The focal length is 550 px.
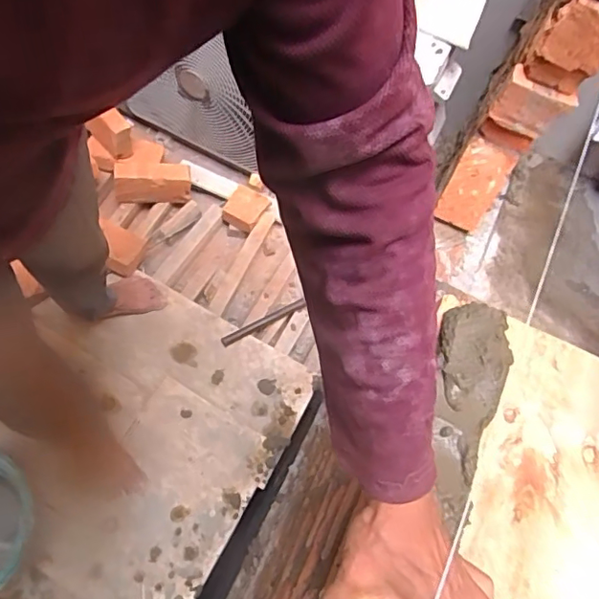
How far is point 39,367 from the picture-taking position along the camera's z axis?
3.774 feet

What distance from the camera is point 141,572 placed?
1037mm

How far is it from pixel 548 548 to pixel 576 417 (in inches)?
11.46

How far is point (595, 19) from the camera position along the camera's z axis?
2.802 ft

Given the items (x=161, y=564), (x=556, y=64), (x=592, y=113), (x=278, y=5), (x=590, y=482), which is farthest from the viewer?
(x=592, y=113)

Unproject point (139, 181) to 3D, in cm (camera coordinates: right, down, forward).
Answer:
(-39.8, -29.0, 131.4)

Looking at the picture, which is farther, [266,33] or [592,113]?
[592,113]

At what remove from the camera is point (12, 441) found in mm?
1163

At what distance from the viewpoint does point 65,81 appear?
0.241 metres

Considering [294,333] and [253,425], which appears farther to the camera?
[294,333]

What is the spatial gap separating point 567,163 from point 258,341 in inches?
37.90

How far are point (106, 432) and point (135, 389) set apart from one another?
0.111 meters

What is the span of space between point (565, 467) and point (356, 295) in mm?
1020

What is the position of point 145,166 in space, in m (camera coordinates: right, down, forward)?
(-0.389, -0.333, 1.342)

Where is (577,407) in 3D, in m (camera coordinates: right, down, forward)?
(0.599, 0.236, 1.247)

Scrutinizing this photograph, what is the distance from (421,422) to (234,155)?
1.205 m

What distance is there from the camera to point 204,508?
109.5 cm

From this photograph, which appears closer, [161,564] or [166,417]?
[161,564]

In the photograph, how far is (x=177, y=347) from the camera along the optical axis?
48.83 inches

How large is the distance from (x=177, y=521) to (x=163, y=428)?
0.195 meters

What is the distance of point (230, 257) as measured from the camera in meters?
1.402

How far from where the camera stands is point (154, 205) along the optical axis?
1.404m

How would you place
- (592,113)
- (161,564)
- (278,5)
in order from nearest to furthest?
(278,5), (161,564), (592,113)
